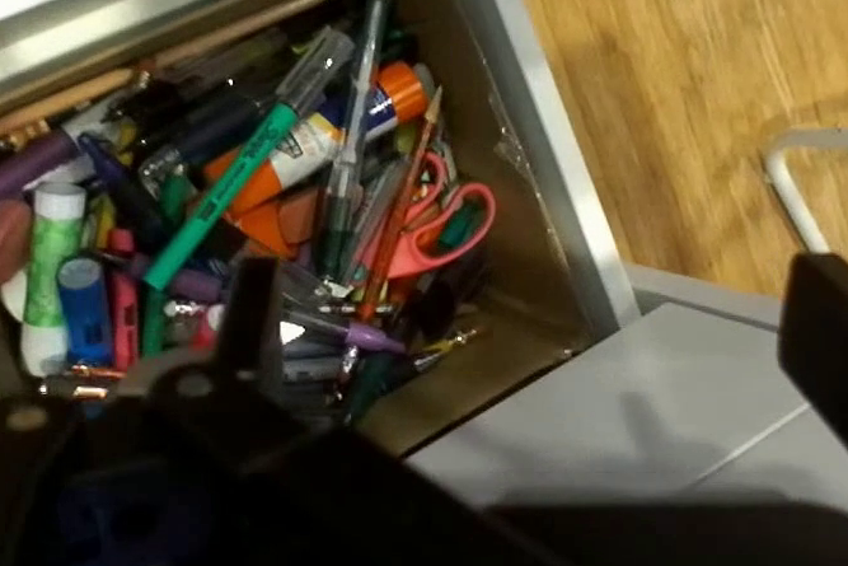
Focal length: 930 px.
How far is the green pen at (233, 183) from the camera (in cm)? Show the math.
Physical span: about 13.3 cm
Endpoints: (158, 289), (342, 33)
Span in the image = sqrt((342 - 158)^2 + (289 - 33)^2) = 315 px
Depth = focal length * physical span / span in the image = 930 * 13.3 / 315 = 39.3 cm
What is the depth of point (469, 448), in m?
0.34
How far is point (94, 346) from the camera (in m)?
0.37
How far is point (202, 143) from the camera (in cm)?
39.2
